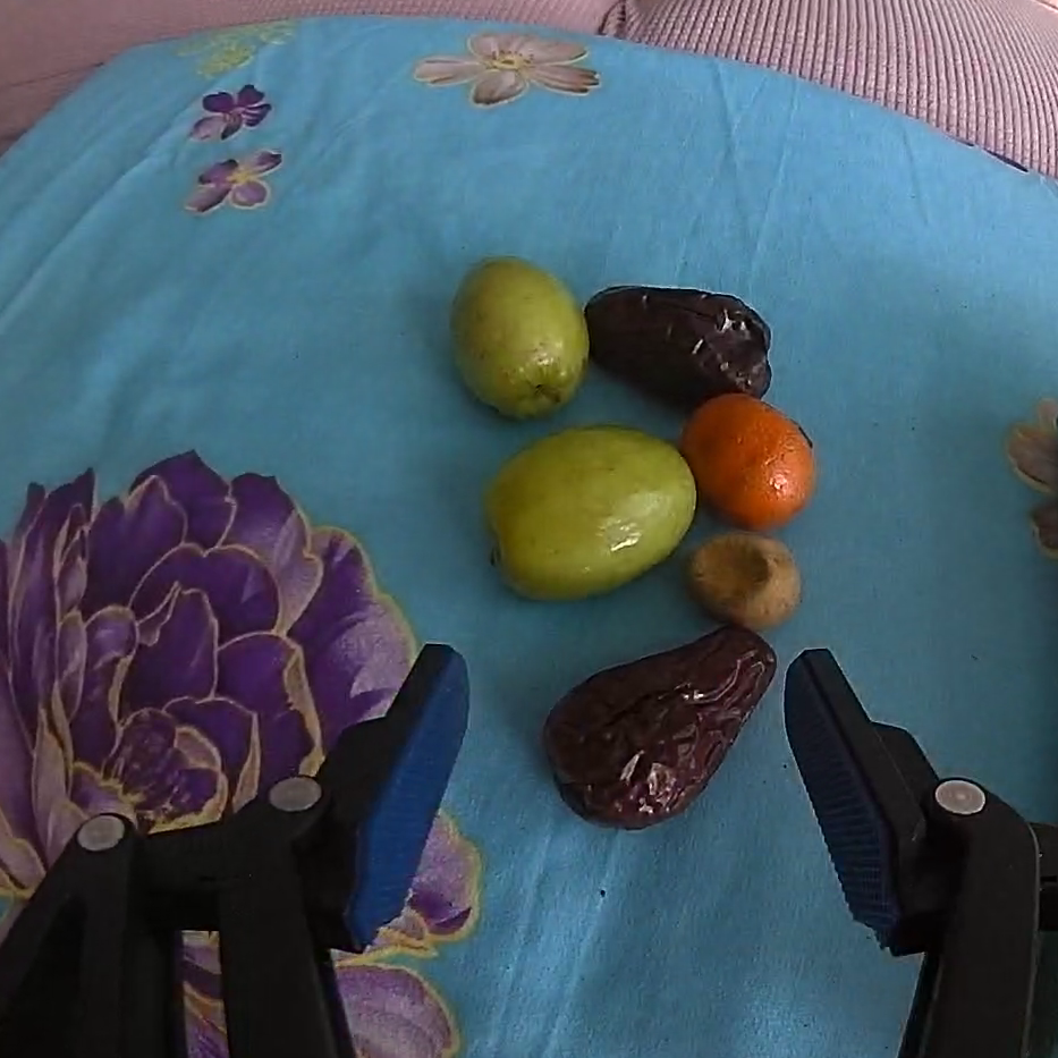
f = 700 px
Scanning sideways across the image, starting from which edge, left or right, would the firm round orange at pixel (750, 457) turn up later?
Left
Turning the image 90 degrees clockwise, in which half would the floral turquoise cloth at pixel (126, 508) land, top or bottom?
Top
